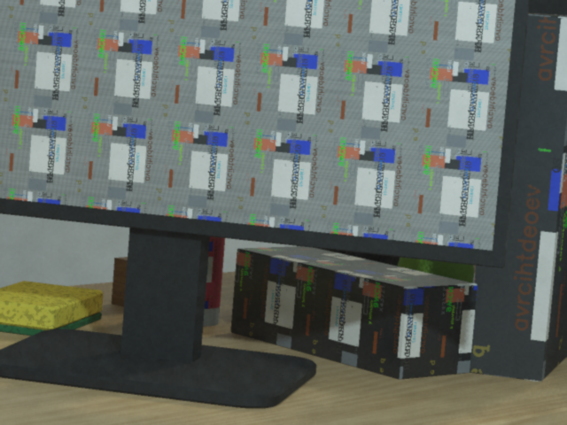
- depth from camera for the sponge at (47, 307)
In meters, please.
- Approx. 1.64 metres.
- The box at (354, 311) is how far from the camera in meters?
- Approx. 1.62 metres.
- I want to know how far point (53, 47) is from the camera. In meters, please.
- Approx. 1.52 metres.
- Estimate how far from the lens point (94, 7) is. In meters, please.
- Approx. 1.51 metres.
- Say whether point (429, 247) is located less than 0.9 metres from the camera that shot this.
- No.
- what depth is point (264, 232) at
In meters, please.
- Approx. 1.50 metres.
- I want to know how far the sponge at (47, 307) is from the box at (354, 311). In meters, please.
- Approx. 0.24 metres.
